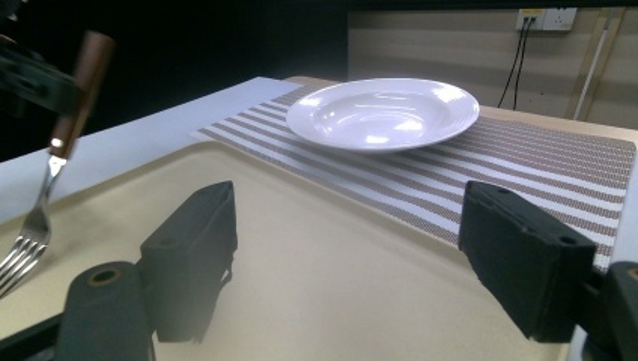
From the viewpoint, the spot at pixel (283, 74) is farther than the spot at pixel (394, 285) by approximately 0.930 metres.
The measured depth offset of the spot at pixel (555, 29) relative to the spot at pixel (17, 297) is 0.932 metres.
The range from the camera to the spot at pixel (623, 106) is 1.149 metres.
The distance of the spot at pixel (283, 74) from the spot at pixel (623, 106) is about 1.203 metres.
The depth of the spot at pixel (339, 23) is 1.307 metres.
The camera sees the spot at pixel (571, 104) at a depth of 1.236 metres.
